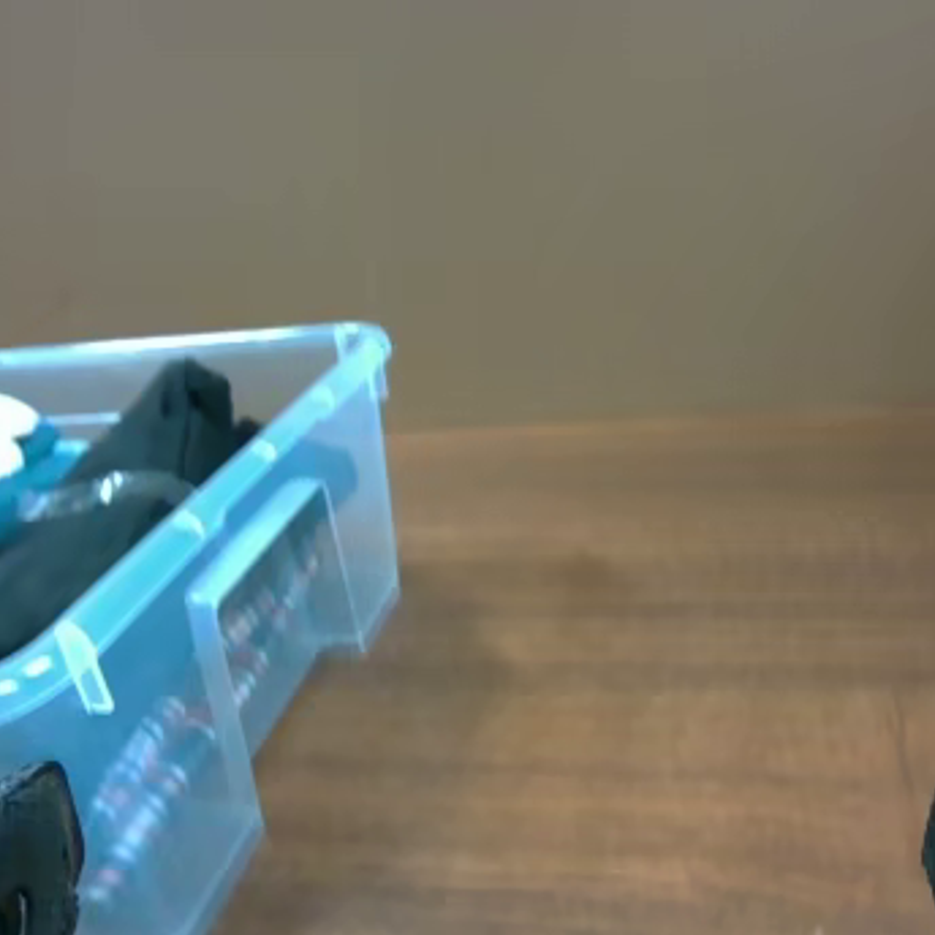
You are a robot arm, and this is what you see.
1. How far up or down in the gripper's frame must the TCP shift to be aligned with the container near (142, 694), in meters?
You'd move 0.092 meters down.
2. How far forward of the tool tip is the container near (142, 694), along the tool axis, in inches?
5.4 inches more.
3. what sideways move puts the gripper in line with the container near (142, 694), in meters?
It's 0.113 meters to the left.
